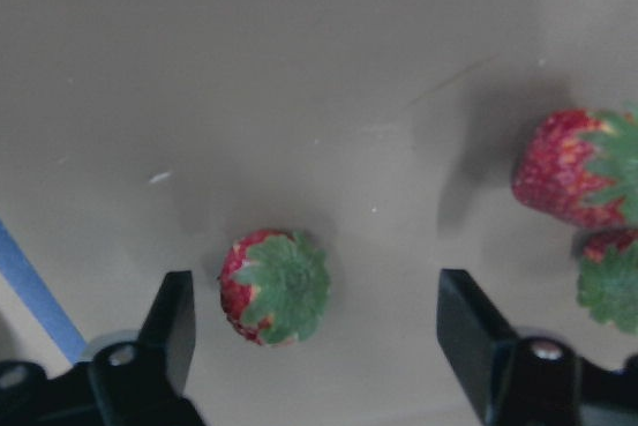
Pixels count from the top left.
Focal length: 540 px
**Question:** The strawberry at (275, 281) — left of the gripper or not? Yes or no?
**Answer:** yes

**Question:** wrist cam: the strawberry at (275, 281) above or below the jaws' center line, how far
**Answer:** up: 1.0 centimetres

